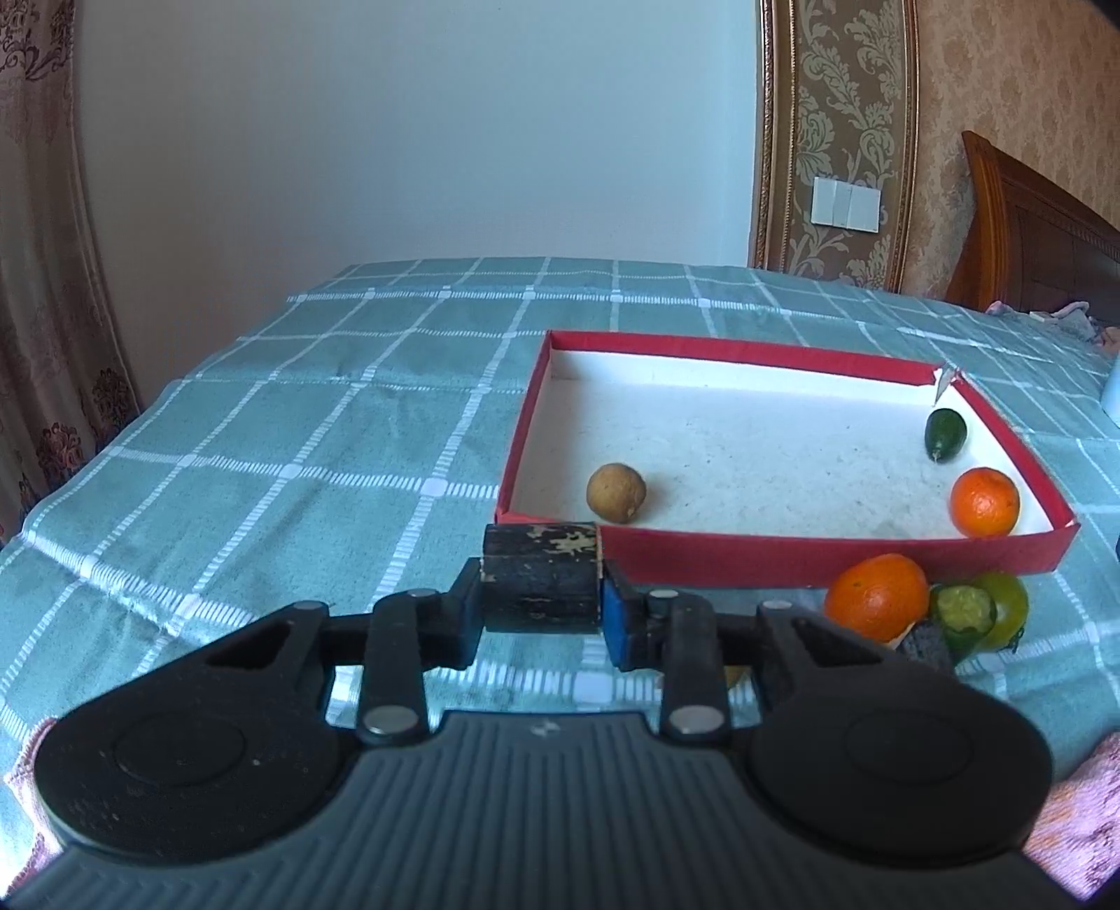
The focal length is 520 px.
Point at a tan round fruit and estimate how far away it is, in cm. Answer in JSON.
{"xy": [616, 488], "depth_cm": 22.4}
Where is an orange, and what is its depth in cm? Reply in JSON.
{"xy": [880, 595], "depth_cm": 15.0}
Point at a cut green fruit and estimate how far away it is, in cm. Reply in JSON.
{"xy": [946, 431], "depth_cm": 25.9}
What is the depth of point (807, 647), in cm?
7.7
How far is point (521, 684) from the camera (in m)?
0.170
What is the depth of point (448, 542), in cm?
23.2
